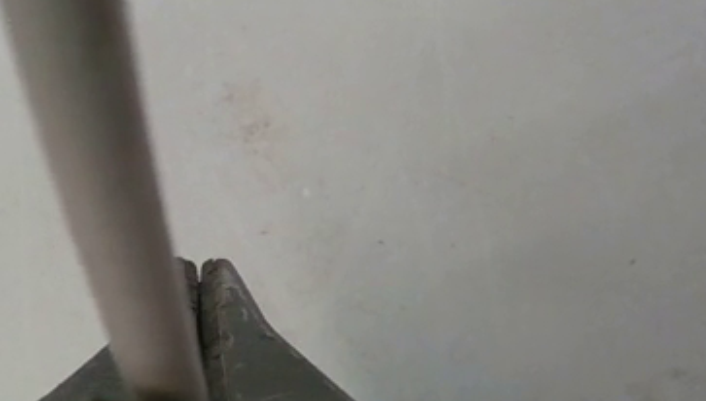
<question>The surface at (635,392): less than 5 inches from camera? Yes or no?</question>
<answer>no</answer>
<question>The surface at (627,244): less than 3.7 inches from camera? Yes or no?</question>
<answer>no</answer>
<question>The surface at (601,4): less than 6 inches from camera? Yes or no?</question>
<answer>no</answer>
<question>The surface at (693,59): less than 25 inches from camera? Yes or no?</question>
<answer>yes</answer>
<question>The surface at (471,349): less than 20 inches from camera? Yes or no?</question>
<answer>yes</answer>
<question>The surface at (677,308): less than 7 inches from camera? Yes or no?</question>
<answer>no</answer>
